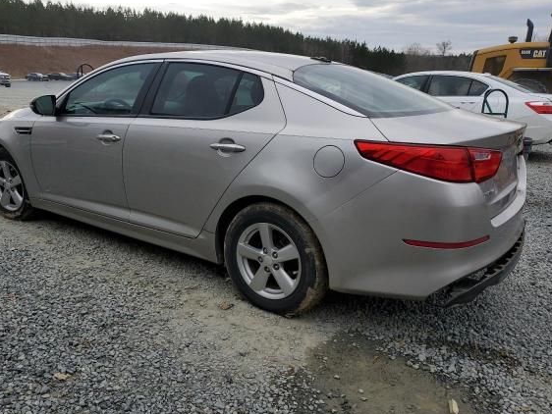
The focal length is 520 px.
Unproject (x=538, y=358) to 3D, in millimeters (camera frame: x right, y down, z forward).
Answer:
(1464, 846, 2908)

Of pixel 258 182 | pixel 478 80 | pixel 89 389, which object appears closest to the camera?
pixel 89 389

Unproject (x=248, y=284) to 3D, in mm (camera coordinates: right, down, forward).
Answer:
(-182, 500, 3339)

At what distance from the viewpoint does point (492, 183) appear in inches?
113

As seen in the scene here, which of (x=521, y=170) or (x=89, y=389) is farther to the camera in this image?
(x=521, y=170)

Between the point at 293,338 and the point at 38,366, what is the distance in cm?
138

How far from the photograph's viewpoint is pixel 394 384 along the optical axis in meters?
2.64

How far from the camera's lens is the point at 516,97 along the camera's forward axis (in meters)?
9.56

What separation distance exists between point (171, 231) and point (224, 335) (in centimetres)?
98

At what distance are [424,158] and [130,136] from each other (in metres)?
2.20

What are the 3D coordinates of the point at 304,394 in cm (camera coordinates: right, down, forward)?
(14, 92, 252)

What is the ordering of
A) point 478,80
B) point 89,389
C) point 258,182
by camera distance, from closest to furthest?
1. point 89,389
2. point 258,182
3. point 478,80

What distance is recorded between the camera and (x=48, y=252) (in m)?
4.19

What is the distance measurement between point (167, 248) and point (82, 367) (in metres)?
1.46

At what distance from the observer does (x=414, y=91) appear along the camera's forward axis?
388 cm

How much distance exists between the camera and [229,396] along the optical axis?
2.48 metres

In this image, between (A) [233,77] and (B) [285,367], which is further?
(A) [233,77]

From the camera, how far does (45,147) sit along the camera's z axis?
14.6 ft

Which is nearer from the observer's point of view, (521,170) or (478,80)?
(521,170)

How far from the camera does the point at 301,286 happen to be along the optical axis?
3091mm

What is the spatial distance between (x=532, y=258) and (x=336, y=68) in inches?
93.2

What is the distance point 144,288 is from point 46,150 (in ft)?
5.66

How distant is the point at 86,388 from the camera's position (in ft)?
8.18
